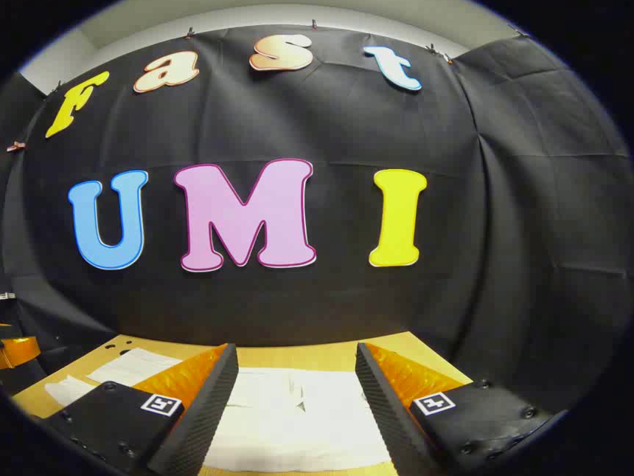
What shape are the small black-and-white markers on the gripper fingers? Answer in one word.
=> Square
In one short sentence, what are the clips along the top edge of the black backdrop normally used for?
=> They are used to hold fabric or sheets in place.
How far away does the spot at pixel (132,366) sit from the point where this was shot? No need to be exact.
=> 393 millimetres
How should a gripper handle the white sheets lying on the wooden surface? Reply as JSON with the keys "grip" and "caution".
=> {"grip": "pinch lightly at an edge", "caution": "move slowly to avoid tearing or creasing"}
